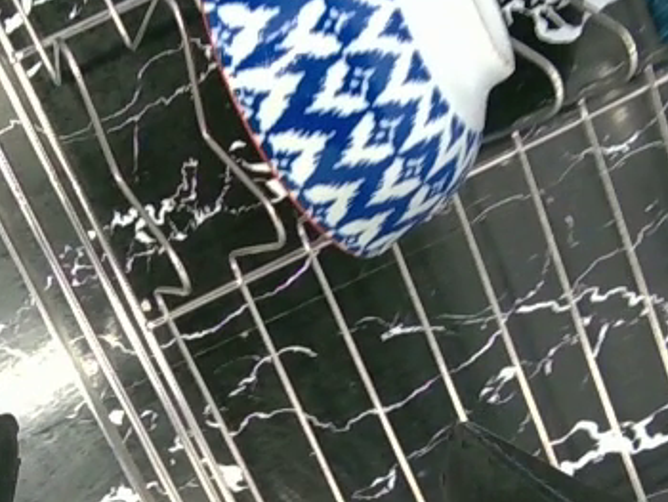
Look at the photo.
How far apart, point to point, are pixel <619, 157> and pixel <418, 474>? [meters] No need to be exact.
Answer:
approximately 0.16 meters
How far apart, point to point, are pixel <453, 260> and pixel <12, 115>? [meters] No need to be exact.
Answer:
approximately 0.19 meters
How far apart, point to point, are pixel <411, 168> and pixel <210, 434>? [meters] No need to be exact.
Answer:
approximately 0.16 meters
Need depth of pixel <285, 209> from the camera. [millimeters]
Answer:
approximately 315 millimeters
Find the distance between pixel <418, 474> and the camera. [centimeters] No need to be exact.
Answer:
approximately 33 centimeters
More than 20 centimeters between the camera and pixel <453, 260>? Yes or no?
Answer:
yes
